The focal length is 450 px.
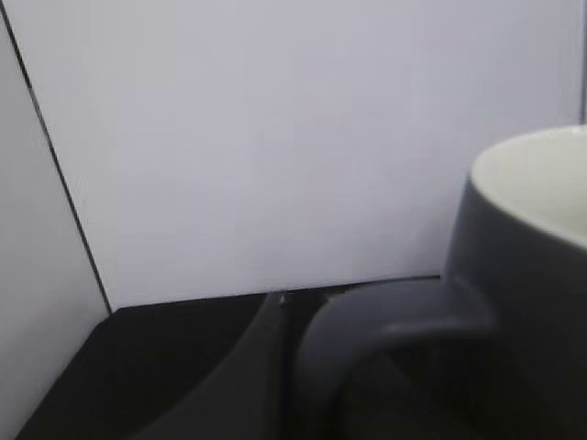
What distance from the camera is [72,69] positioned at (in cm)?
35.3

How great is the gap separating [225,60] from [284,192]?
11.4 cm

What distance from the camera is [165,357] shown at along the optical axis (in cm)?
33.5

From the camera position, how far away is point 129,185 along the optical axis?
388 millimetres

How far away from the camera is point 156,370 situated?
1.061ft

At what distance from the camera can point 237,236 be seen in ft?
1.312

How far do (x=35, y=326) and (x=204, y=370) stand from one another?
5.15 inches

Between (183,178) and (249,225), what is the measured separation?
0.225 ft

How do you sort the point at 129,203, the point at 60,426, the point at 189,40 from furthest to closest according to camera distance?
the point at 129,203 > the point at 189,40 > the point at 60,426

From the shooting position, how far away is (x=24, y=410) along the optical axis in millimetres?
306

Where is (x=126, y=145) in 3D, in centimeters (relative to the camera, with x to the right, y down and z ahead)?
(-13.9, -4.9, 37.5)

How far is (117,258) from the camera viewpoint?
415mm

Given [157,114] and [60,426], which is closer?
[60,426]

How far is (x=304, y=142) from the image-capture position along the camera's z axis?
362 mm

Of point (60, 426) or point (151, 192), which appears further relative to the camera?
point (151, 192)

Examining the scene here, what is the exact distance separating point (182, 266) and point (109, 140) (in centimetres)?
12.6

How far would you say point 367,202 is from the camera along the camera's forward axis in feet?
1.208

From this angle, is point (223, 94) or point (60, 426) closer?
point (60, 426)

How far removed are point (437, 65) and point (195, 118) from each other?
0.187 meters

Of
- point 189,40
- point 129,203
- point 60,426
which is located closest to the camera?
point 60,426

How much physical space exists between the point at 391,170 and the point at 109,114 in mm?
229

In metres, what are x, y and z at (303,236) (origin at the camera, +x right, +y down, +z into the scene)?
(0.008, 0.028, 0.391)

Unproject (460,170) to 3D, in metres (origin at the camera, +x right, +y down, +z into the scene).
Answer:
(0.130, -0.027, 0.351)
